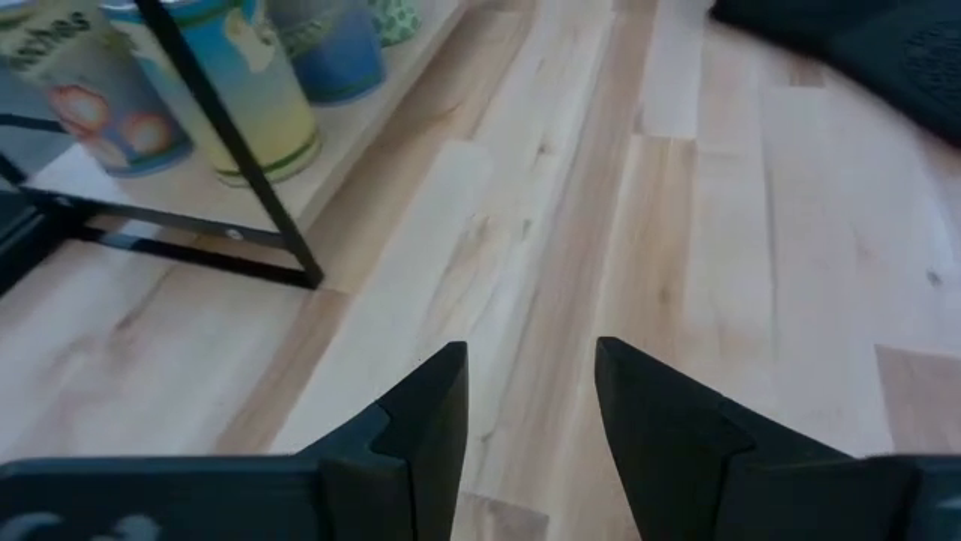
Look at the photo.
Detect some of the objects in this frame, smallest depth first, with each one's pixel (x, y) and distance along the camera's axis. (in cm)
1. yellow blue cup: [234, 42], 22.4 cm
2. blue cup: [334, 48], 29.6 cm

